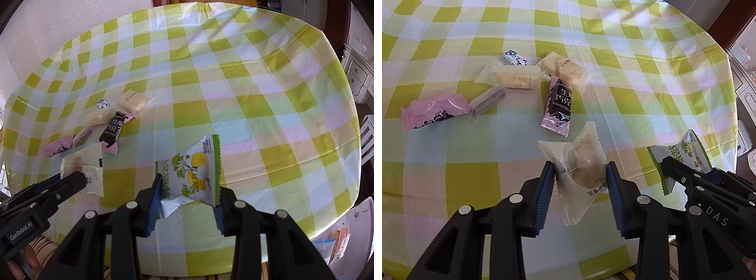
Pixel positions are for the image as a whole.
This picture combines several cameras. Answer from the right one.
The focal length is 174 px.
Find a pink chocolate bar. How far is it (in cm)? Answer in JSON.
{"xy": [557, 107], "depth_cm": 18.7}
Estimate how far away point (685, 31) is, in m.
0.40
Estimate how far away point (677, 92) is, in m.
0.36
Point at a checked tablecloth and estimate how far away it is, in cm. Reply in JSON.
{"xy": [608, 29], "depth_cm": 38.2}
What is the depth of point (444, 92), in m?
0.17
